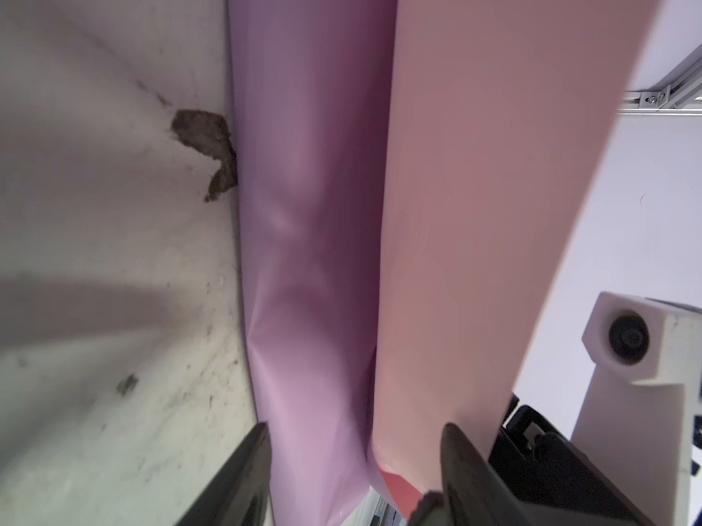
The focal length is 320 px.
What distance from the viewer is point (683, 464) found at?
0.12 meters

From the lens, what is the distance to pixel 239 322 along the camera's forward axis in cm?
13.6

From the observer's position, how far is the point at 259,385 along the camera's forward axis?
0.478ft

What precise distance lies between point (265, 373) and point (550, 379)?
0.69m

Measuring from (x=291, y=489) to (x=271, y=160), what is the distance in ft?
0.51

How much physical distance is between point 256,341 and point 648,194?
758mm

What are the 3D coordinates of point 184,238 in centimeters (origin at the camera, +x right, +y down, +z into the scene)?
(-5.3, -0.7, 10.4)

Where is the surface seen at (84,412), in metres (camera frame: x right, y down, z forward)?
(-0.068, 0.036, 0.084)

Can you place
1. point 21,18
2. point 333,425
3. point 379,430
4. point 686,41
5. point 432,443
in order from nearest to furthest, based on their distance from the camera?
point 21,18 → point 432,443 → point 379,430 → point 333,425 → point 686,41

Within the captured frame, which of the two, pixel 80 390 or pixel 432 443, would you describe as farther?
pixel 432 443

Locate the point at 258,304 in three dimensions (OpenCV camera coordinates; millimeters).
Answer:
(-38, 16, 133)

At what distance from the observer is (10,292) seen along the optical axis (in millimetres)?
67

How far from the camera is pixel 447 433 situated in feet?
0.29

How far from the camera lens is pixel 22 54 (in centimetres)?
6.3

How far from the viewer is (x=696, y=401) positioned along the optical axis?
113 mm

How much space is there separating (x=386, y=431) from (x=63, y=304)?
0.12 meters

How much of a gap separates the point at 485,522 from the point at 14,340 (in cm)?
10.4

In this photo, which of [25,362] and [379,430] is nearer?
[25,362]

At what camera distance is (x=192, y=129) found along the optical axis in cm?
10.1

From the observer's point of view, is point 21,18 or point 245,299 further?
point 245,299

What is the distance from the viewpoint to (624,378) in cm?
12.6

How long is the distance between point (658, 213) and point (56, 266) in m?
0.82

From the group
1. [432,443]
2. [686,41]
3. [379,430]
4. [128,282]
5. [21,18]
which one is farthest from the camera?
[686,41]
